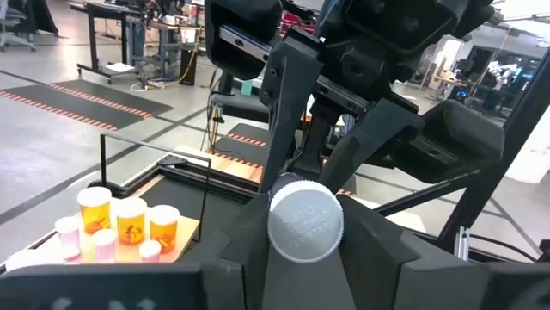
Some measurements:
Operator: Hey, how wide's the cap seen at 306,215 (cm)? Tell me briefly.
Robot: Just about 2.4cm.
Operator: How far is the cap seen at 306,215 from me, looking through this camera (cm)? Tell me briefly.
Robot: Around 8.9cm.
